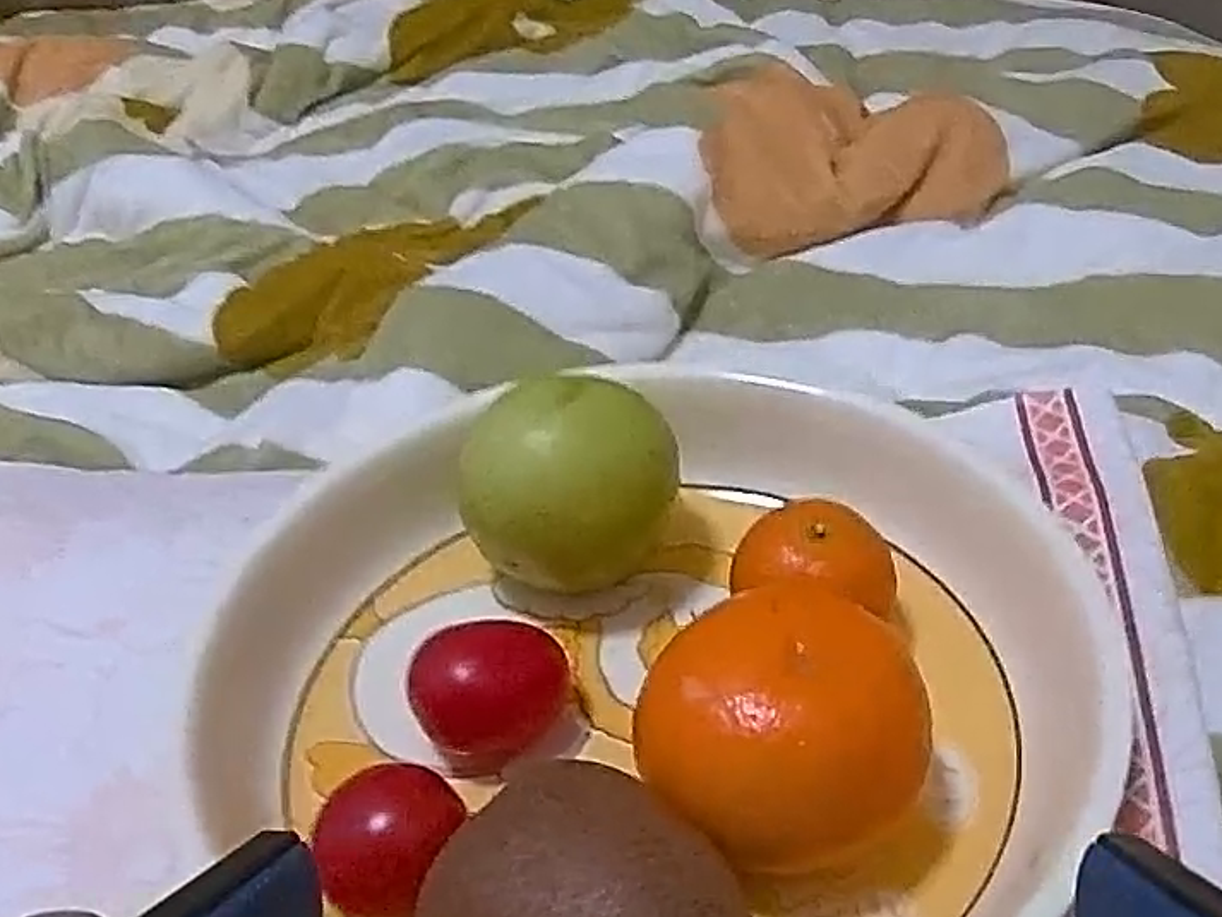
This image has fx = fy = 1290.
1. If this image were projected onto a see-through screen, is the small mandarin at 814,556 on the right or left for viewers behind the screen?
left
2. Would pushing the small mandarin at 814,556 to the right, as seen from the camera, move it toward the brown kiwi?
no
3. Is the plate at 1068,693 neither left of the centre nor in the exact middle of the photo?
yes
